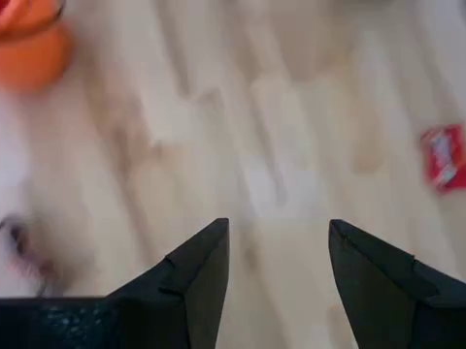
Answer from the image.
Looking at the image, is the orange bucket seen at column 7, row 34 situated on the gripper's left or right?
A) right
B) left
B)
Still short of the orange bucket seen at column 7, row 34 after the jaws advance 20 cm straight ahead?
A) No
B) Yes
A)
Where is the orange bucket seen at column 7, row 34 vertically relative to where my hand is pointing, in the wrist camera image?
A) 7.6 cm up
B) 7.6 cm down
A)
